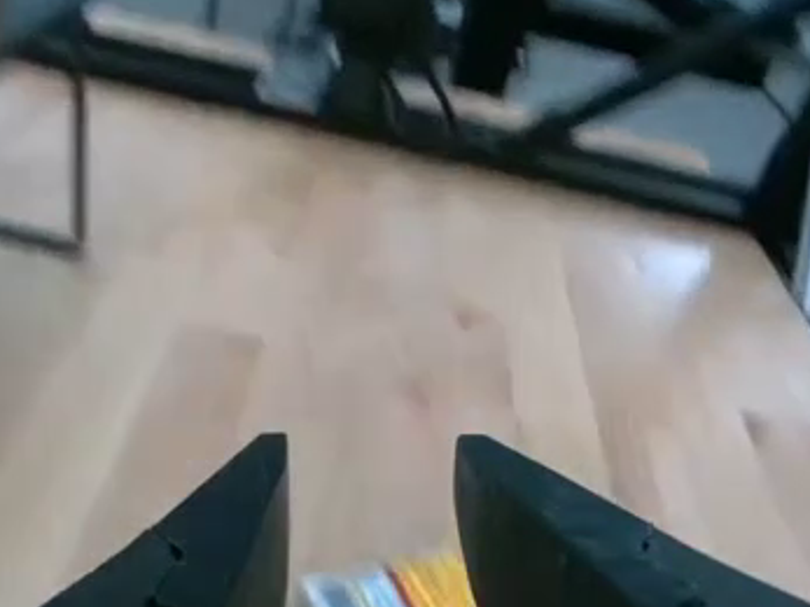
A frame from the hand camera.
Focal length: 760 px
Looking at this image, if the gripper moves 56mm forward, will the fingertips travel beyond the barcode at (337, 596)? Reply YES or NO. NO.
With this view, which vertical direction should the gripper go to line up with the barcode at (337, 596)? Down.
